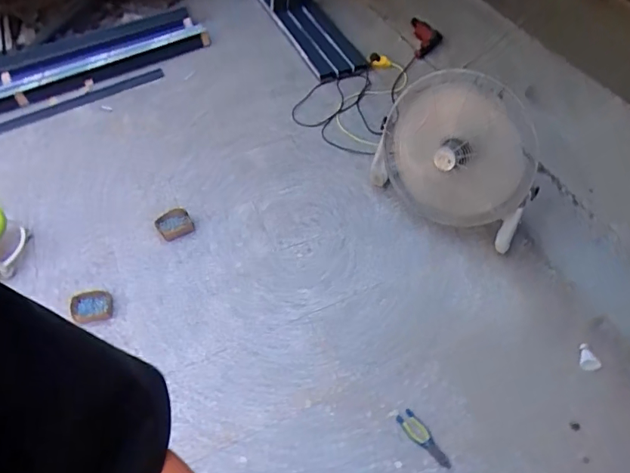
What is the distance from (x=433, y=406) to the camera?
1408mm

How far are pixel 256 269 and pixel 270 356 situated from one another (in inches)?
12.75

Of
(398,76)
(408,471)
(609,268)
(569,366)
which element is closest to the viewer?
(408,471)

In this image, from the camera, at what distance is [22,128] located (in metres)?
2.478

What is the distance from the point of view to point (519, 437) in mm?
1352

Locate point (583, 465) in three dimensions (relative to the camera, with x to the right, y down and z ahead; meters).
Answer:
(0.756, 0.644, 1.310)

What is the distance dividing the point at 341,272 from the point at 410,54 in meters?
1.496

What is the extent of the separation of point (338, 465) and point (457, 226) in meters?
0.949

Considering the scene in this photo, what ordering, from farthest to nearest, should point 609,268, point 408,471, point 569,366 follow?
point 609,268 → point 569,366 → point 408,471

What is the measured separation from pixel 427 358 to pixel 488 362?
19.0 centimetres

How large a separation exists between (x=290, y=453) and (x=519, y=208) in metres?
1.064

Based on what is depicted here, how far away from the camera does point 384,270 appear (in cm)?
171.7

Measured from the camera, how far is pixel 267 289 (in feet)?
5.429

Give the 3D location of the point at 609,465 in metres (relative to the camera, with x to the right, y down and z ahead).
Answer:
(0.830, 0.645, 1.312)

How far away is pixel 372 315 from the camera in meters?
1.603

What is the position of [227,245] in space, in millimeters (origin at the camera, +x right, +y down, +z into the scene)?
(-322, 35, 1716)

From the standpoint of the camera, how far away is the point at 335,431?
4.551 ft

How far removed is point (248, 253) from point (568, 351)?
112.3 cm

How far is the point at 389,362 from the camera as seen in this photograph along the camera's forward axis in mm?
1501

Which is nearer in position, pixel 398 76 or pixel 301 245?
pixel 301 245

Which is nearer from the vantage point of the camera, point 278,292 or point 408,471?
point 408,471

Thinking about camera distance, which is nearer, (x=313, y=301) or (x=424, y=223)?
(x=313, y=301)

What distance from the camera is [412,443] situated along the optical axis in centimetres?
134.9
